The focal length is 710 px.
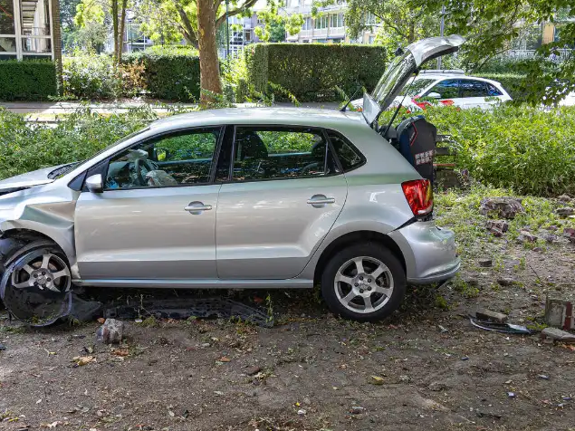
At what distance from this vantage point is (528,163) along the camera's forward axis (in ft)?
36.1

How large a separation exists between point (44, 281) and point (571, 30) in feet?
19.5

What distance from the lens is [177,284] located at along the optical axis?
578cm

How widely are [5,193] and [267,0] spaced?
91.9 ft

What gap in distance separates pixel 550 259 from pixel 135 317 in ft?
15.1

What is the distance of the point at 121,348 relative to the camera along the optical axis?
529 centimetres

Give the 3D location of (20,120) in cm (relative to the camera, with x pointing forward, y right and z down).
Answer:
(1069, -406, -143)

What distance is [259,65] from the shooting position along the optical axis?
1110 inches

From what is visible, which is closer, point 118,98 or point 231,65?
point 118,98

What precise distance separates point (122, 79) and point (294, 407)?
24.3 m

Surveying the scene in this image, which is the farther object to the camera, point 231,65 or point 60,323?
point 231,65

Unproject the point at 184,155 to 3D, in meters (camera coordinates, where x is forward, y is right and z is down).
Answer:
(5.97, -0.87, -0.51)

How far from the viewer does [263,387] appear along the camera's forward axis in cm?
473

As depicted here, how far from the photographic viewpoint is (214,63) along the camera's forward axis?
15916 millimetres

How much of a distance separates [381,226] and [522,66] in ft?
11.8

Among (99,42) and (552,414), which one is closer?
(552,414)

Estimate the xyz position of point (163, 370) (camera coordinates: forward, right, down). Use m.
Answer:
(4.94, -0.87, 1.10)

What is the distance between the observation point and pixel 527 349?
17.8 ft

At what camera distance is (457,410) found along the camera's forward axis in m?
4.45

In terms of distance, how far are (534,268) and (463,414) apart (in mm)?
3455

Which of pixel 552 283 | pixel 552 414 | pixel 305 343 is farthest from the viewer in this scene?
pixel 552 283

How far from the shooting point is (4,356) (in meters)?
5.14

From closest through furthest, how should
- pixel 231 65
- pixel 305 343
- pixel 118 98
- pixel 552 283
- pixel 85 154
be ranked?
pixel 305 343, pixel 552 283, pixel 85 154, pixel 118 98, pixel 231 65
